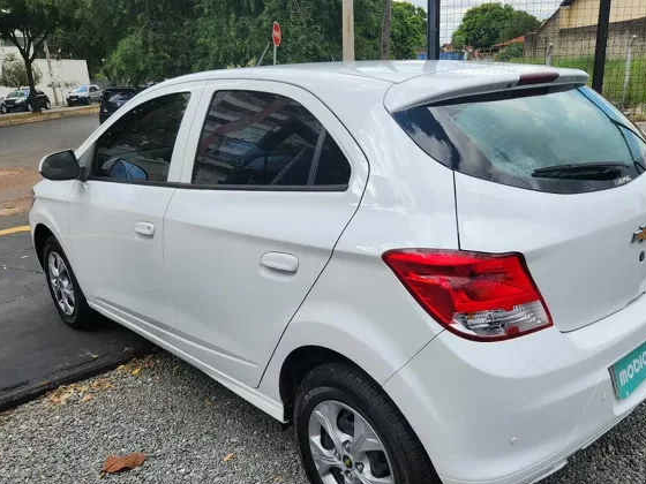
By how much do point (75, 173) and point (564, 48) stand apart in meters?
4.06

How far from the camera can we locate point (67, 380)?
3700mm

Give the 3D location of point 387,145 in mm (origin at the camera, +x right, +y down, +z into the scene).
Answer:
(215, -321, 2078)

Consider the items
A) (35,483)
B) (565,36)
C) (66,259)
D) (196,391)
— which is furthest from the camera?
(565,36)

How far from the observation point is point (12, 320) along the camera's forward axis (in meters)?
4.66

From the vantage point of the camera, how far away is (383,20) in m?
15.9

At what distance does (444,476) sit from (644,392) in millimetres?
845

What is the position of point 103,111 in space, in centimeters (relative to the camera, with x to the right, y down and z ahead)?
(-544, -325, 1595)

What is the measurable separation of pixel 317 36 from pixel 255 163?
14.2 meters

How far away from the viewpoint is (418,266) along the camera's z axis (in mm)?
1848

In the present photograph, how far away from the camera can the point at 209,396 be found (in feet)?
11.2

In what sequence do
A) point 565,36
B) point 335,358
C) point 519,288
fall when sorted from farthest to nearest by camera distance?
point 565,36 > point 335,358 > point 519,288

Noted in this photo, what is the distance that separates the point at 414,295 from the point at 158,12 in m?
17.7

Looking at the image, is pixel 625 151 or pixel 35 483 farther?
pixel 35 483

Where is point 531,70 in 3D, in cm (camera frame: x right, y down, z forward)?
(83, -68, 246)

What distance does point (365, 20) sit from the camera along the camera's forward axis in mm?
17104

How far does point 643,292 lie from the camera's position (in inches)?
86.6

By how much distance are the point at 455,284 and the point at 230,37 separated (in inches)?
585

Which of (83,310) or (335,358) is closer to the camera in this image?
(335,358)

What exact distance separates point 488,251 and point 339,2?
1588 centimetres

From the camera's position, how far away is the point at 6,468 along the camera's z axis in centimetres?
295

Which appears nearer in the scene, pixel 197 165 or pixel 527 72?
pixel 527 72

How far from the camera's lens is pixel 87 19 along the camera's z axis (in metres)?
19.2
